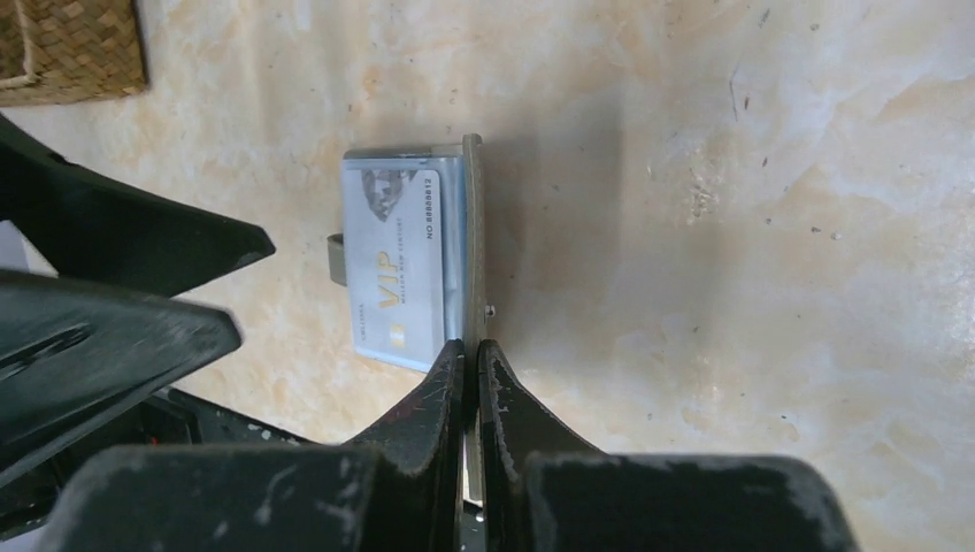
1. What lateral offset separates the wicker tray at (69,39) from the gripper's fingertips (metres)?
For the wicker tray at (69,39): 0.245 metres to the left.
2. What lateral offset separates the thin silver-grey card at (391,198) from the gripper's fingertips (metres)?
For the thin silver-grey card at (391,198): 0.037 metres to the left.
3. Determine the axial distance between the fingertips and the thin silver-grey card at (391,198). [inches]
The thin silver-grey card at (391,198): 3.3 inches.
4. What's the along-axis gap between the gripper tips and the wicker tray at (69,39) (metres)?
I'd say 0.218 metres.
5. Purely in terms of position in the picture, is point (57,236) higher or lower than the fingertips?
In the picture, point (57,236) appears higher than the fingertips.
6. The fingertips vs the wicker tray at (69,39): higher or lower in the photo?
In the photo, the fingertips appear lower than the wicker tray at (69,39).
